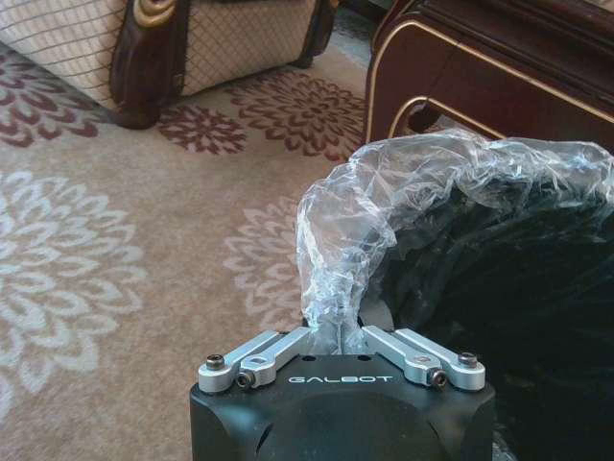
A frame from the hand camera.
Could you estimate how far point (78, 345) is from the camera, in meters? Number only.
0.479
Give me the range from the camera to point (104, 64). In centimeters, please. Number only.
69.7
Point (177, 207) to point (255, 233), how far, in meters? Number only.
0.152
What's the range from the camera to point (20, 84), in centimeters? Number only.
81.5
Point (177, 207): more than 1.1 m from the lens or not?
No
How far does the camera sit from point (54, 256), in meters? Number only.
0.555
